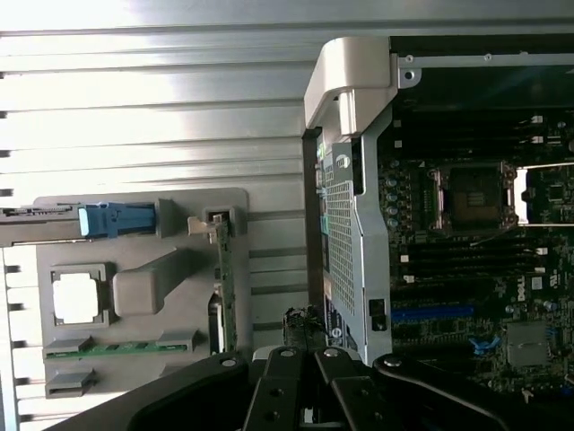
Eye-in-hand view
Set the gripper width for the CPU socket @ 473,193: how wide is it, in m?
Around 0.082m, I'd say.
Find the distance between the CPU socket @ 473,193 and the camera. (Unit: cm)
Looks like 36.9cm.
